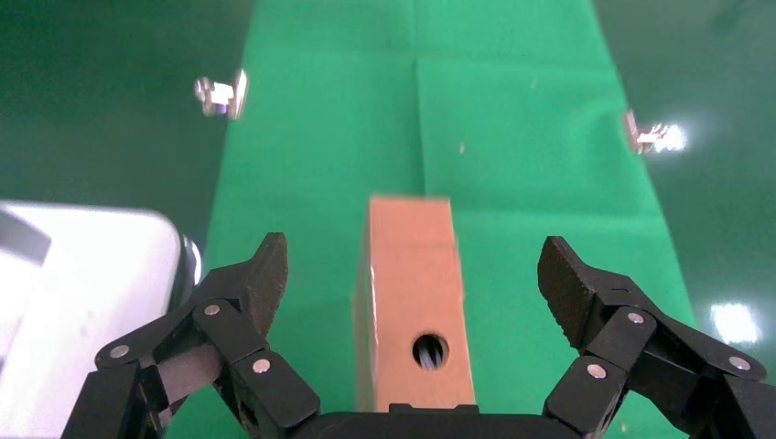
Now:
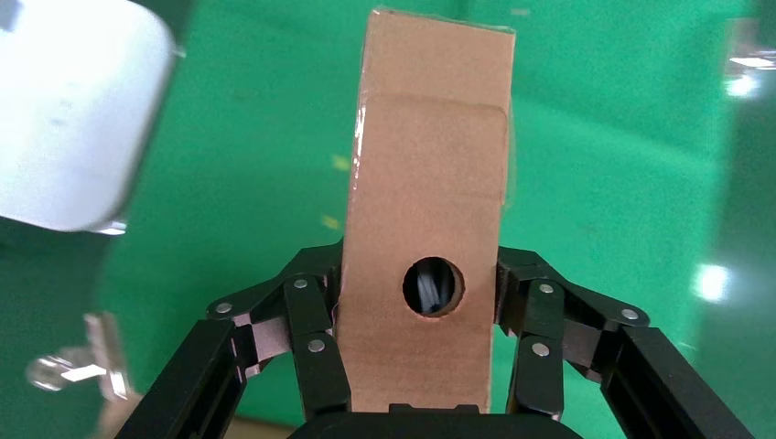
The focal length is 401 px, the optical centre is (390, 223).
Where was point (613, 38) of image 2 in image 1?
[537, 148]
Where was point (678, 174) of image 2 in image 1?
[632, 236]
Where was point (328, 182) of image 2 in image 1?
[340, 321]
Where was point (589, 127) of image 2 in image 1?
[545, 218]
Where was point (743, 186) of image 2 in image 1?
[688, 232]
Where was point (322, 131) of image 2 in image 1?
[326, 278]
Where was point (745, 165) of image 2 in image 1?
[681, 215]
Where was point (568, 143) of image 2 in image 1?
[533, 235]
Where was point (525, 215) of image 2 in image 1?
[519, 305]
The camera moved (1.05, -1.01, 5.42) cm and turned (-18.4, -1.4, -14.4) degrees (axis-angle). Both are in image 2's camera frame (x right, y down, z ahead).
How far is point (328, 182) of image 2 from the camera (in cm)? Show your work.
Match in image 1: (340, 321)
Lens distortion: small
With the camera's turn undone = (340, 321) rotated by (18.4, 1.4, 14.4) degrees = (345, 178)
Disparity in x = 345 - 328 = 17 px
Pixels from centre = 345 - 390 = -45 px
Depth = (focal length × move right - pixels from centre × move ahead) / disparity = (401 × 1.05 - (-45) × 5.42) / 17 = (421.05 - (-243.9)) / 17 = 664.95 / 17 = 39.1 cm
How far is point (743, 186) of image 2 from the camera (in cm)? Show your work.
Match in image 1: (688, 232)
Lens distortion: small
With the camera's turn undone = (688, 232) rotated by (18.4, 1.4, 14.4) degrees = (712, 180)
Disparity in x = 712 - 743 = -31 px
Pixels from centre = 712 - 390 = 322 px
Depth = (focal length × move right - pixels from centre × move ahead) / disparity = (401 × 1.05 - 322 × 5.42) / (-31) = (421.05 - 1745.24) / (-31) = -1324.19 / (-31) = 42.7 cm
